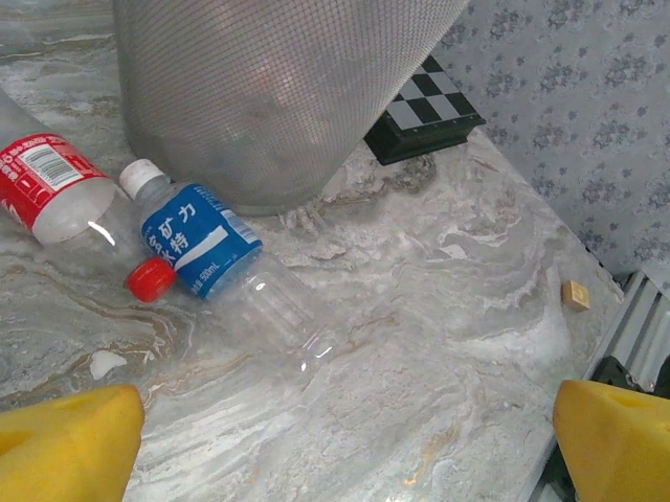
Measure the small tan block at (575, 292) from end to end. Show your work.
True size ≈ 3.5 cm
Opposite edges: (574, 282), (577, 310)
Apparent size = √((577 - 574)² + (310 - 282)²) = 28 px
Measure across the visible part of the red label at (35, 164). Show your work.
True size ≈ 4.4 cm
Opposite edges: (18, 140), (56, 193)
Apparent size = √((56 - 18)² + (193 - 140)²) = 65 px
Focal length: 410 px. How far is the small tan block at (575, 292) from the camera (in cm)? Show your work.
Distance from the camera = focal length · true size / apparent size = 410 · 3.5 / 28 = 51.2 cm
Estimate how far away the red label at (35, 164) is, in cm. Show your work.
Distance from the camera = focal length · true size / apparent size = 410 · 4.4 / 65 = 27.8 cm
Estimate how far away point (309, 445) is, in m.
0.31
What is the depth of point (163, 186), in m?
0.31
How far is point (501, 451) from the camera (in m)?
0.38
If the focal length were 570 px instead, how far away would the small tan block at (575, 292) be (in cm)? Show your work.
Distance from the camera = focal length · true size / apparent size = 570 · 3.5 / 28 = 71.2 cm
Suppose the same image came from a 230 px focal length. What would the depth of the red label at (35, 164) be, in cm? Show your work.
Distance from the camera = focal length · true size / apparent size = 230 · 4.4 / 65 = 15.6 cm
